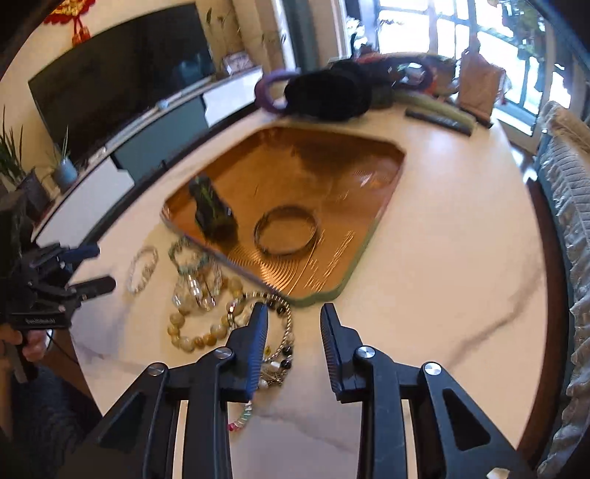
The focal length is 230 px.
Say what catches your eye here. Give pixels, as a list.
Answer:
- dark-and-silver bracelet (286, 332)

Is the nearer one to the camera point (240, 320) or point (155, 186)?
point (240, 320)

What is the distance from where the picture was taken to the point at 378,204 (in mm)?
229

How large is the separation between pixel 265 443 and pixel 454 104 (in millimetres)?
726

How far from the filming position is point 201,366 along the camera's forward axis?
6.8cm

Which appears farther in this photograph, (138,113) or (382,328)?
(138,113)

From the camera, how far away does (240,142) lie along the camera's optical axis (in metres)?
0.340

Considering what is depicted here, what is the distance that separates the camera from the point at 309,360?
0.151 meters

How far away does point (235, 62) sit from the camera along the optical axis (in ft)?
3.697

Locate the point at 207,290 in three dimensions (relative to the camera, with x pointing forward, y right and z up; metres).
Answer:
(0.183, -0.074, -0.035)

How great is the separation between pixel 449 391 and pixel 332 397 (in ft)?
0.329

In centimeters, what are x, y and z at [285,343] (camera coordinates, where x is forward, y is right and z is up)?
(15.9, -0.6, -6.9)

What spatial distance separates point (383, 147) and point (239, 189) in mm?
206

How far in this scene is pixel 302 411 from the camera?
12.9 centimetres

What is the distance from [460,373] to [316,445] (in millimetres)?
119

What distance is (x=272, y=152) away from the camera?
32.9 centimetres

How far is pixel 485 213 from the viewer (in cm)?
20.1

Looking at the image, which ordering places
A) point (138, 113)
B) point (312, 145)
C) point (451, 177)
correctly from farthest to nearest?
point (138, 113) → point (312, 145) → point (451, 177)
